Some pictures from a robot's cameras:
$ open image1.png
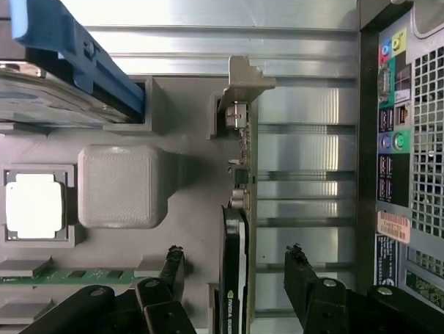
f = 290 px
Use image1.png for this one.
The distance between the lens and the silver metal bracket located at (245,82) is twelve centimetres.
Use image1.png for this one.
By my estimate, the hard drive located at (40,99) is thirteen centimetres from the camera.
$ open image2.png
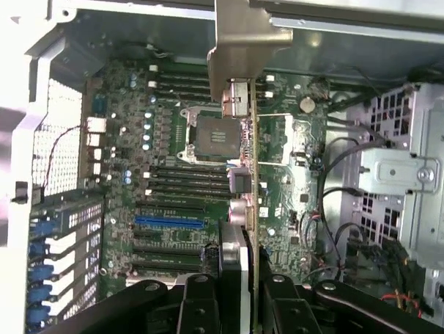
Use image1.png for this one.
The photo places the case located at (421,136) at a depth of eighteen centimetres.
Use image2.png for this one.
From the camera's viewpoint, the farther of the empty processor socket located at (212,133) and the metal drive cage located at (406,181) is the empty processor socket.
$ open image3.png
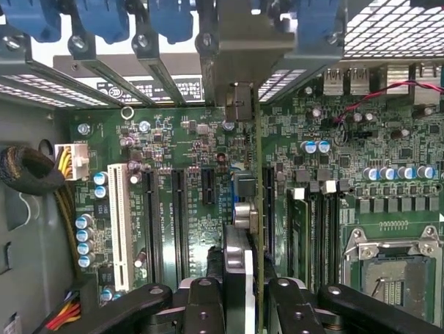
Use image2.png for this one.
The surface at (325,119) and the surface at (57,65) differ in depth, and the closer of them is the surface at (57,65).
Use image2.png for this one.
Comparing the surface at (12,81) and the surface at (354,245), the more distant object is the surface at (12,81).
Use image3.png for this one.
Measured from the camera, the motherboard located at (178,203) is twenty centimetres away.
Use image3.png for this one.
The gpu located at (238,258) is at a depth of eleven centimetres.
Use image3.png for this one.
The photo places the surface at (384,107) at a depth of twenty-one centimetres.
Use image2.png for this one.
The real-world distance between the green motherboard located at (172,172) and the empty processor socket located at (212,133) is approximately seven centimetres.
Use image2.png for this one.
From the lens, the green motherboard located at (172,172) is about thirty-eight centimetres away.
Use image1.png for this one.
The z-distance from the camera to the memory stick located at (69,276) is twenty-two centimetres.
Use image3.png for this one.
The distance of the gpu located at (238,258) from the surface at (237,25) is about eight centimetres.
